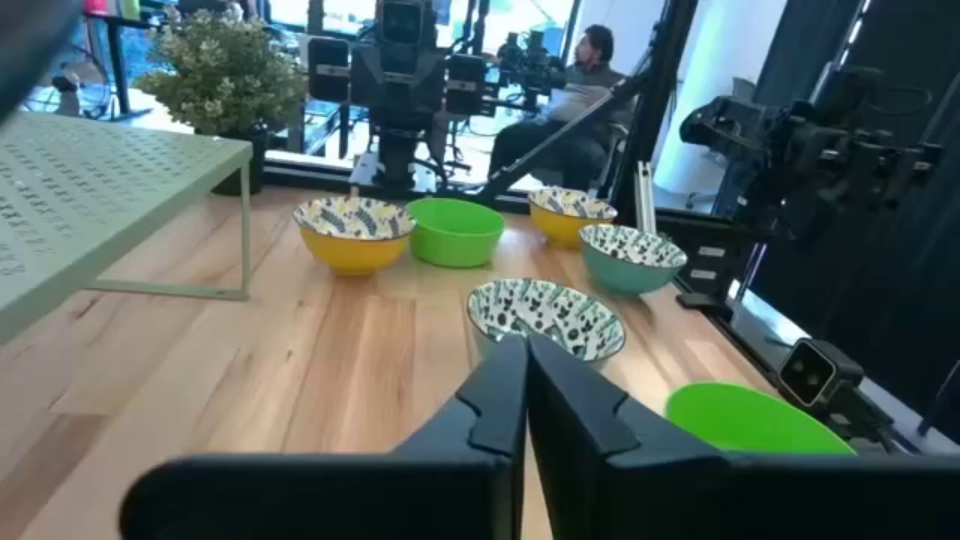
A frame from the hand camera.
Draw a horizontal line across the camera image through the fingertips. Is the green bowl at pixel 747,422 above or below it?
below

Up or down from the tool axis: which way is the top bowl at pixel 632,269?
down

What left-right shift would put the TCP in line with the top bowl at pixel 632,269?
right by 5.7 in

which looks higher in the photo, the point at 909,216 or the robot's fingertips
the point at 909,216

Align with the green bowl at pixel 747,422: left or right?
right

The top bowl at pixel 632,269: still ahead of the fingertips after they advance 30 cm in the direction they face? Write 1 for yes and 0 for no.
1

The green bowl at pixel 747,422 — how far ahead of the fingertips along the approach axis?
around 7.2 in

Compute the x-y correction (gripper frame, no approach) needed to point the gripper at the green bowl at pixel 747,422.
right by 6.8 in and down by 6.1 in

